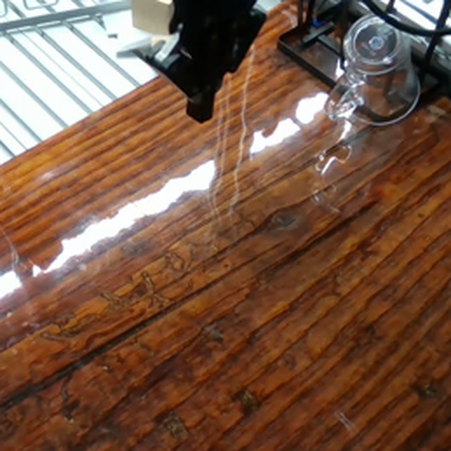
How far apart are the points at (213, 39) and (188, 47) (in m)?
0.02
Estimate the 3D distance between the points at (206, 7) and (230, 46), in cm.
6.9
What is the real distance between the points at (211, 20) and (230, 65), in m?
0.07
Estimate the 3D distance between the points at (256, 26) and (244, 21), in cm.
1.3
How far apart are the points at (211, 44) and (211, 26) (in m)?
0.01
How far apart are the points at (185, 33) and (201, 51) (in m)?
0.03
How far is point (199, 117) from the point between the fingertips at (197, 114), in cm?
1.1
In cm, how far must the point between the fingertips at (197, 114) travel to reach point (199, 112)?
1.4
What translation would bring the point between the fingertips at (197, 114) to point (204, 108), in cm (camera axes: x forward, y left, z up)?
-1.7, -0.6, 0.2
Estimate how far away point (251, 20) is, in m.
0.70
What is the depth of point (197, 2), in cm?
62.0
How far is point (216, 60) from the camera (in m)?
0.69
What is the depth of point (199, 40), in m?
0.66
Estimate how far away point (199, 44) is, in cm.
66.1
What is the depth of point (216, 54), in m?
0.69
